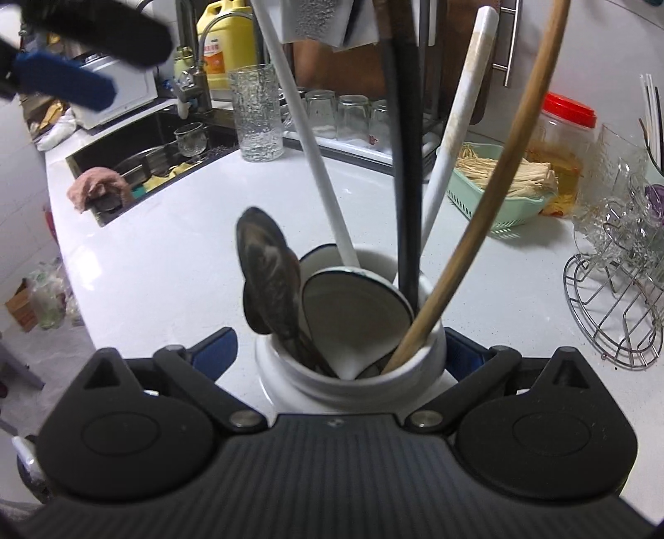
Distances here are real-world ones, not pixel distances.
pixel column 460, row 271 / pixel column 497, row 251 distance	274mm
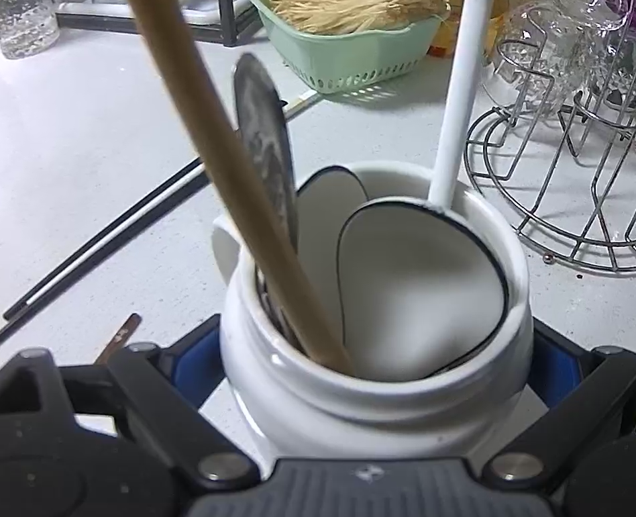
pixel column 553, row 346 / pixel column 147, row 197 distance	258mm
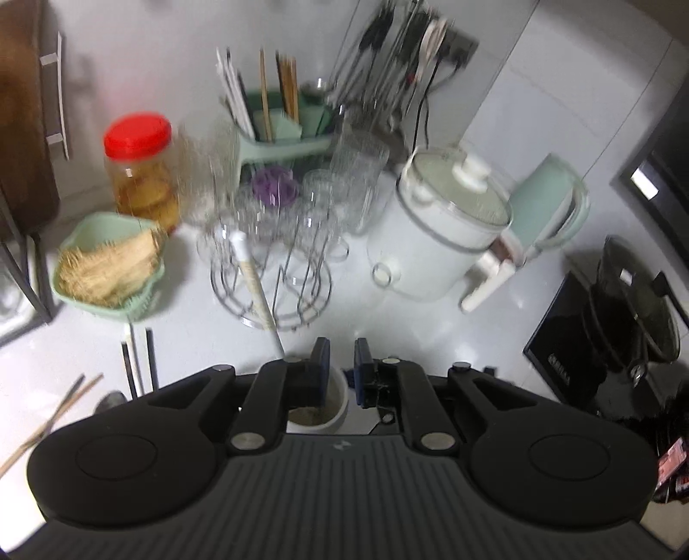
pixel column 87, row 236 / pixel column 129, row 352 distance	159mm
